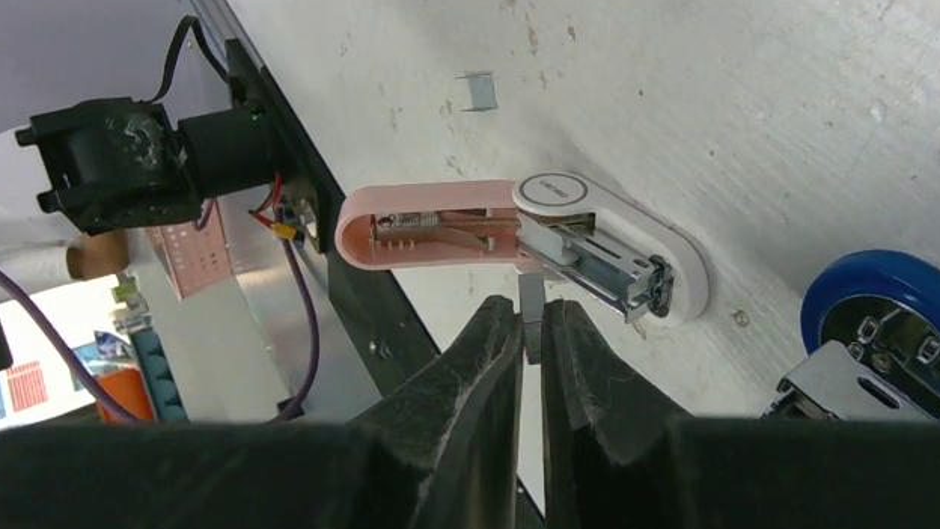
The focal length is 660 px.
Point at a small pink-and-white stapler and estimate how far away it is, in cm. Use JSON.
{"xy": [547, 219], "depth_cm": 19.7}
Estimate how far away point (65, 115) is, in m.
0.419
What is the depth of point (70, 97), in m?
0.694
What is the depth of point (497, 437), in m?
0.094
